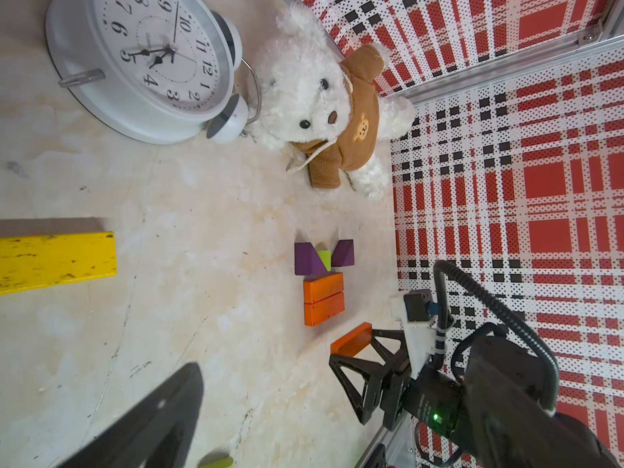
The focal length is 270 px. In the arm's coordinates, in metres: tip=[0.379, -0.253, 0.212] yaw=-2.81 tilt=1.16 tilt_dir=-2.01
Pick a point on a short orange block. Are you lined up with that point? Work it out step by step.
Short orange block: pixel (320, 310)
Going straight down, the gripper lands at: (104, 337)
Error right in the image ≈ 0.248 m
Error up in the image ≈ 0.008 m
Image right, in the arm's axes = (cos(yaw), sin(yaw)) = (cos(-2.81), sin(-2.81)) = (-0.946, -0.326)
Image up, in the arm's axes = (-sin(yaw), cos(yaw)) = (0.326, -0.946)
Move = error right × image right + error up × image up = 0.248 × (-0.946, -0.326) + 0.008 × (0.326, -0.946) = (-0.232, -0.088) m
New position = tip + move = (0.379, -0.253) + (-0.232, -0.088) = (0.147, -0.341) m
Length of the move = √((-0.232)² + (-0.088)²) = 0.248 m
Lined up (within 0.02 m)? 0.248 ≥ 0.02, so no
